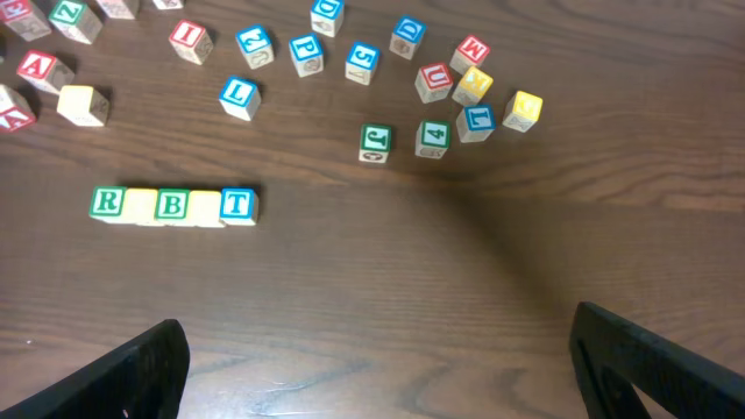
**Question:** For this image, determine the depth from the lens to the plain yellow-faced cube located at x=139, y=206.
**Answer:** 0.36 m.

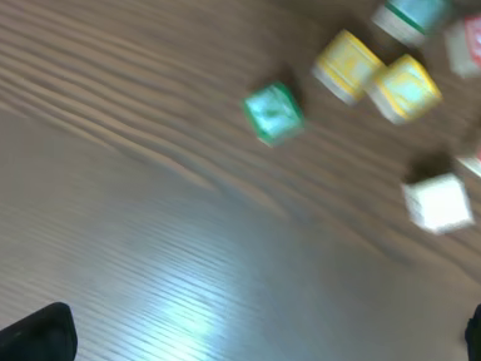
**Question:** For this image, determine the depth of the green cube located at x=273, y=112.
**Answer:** 0.27 m.

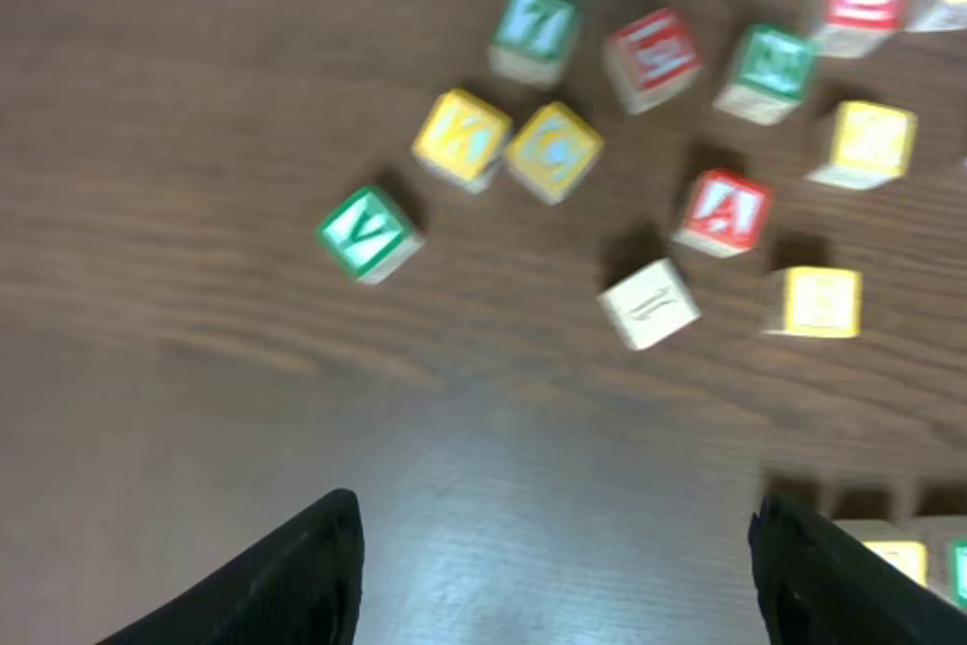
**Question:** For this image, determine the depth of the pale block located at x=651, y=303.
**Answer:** 0.26 m.

